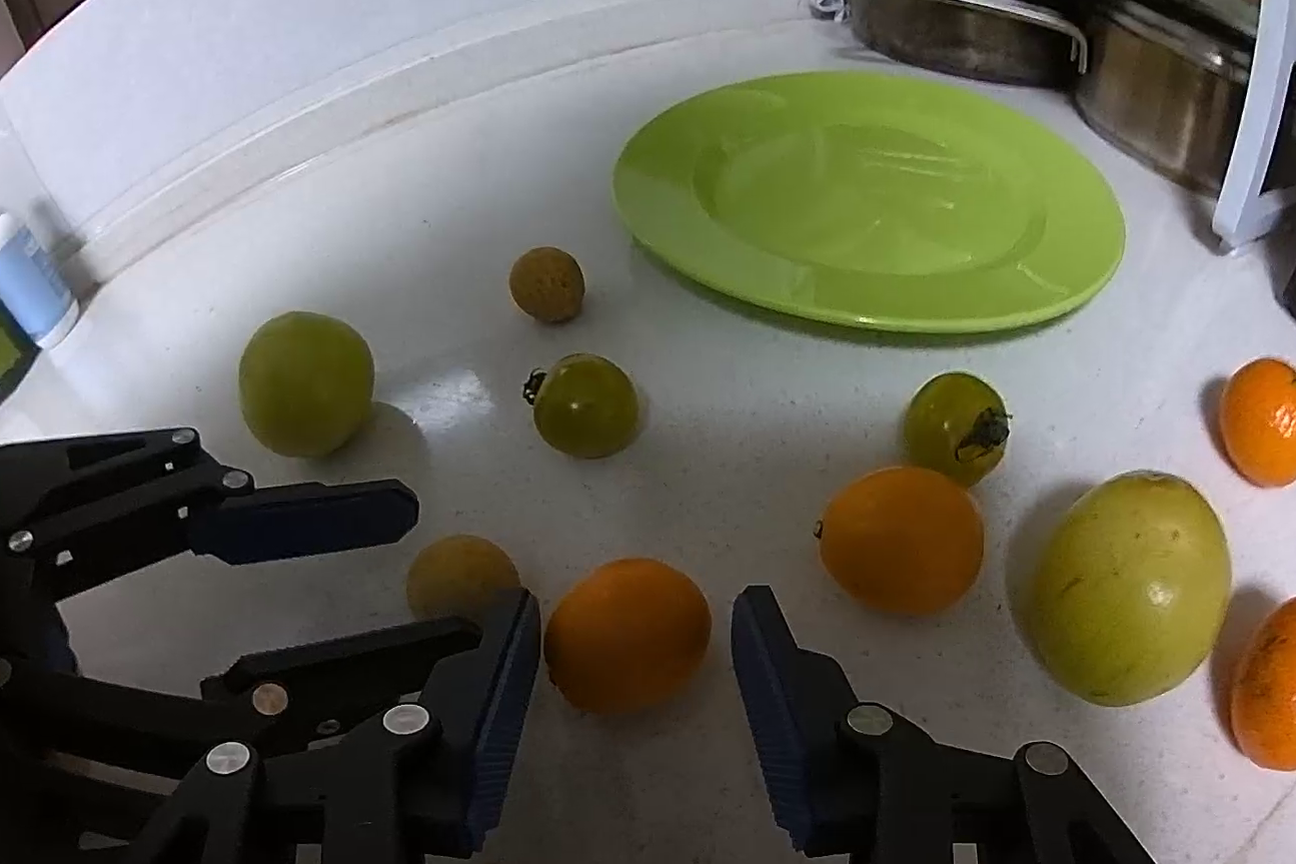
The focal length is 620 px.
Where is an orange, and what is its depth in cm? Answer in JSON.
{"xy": [627, 635], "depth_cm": 10.6}
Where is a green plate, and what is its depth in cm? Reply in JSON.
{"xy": [878, 201], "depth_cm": 23.0}
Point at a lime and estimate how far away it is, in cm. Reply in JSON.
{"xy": [305, 373], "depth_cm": 17.1}
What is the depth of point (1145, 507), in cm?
8.9
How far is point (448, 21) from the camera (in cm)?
39.3
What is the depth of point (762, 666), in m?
0.091
